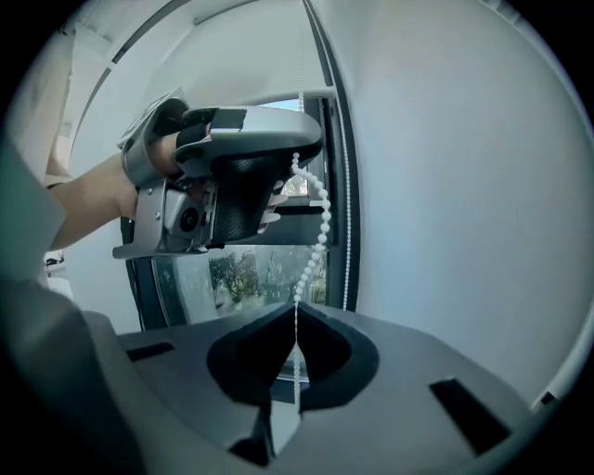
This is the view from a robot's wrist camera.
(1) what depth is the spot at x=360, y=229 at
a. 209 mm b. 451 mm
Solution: a. 209 mm
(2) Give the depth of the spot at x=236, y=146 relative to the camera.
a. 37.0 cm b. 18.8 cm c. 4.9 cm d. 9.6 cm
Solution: d. 9.6 cm
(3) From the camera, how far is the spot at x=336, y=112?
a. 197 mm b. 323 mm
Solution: a. 197 mm
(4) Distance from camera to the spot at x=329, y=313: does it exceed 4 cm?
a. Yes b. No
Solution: a. Yes
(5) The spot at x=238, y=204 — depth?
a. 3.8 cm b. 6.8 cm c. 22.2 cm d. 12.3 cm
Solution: d. 12.3 cm
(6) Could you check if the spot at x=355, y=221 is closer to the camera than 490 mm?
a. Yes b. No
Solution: a. Yes
